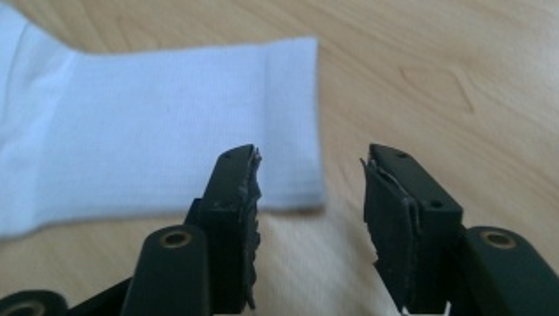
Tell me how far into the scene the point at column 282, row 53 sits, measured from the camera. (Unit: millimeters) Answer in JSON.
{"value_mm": 159}
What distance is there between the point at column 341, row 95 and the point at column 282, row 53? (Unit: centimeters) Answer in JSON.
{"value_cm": 3.2}
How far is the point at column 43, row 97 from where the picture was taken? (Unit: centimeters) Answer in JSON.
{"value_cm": 15.5}
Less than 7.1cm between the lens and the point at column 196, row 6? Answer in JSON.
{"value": false}
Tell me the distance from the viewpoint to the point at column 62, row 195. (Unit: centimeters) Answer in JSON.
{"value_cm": 13.5}
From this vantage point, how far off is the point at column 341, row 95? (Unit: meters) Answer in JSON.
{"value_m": 0.149}
